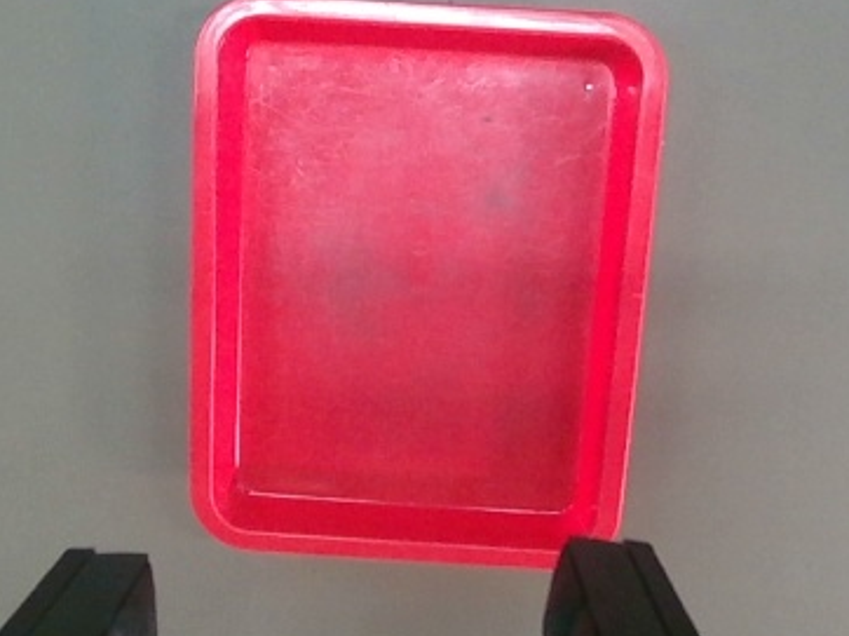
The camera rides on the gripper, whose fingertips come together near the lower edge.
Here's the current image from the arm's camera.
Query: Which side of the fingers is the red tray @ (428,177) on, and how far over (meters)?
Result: right 0.021 m
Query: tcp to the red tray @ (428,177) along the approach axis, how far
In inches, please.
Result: 15.4 in
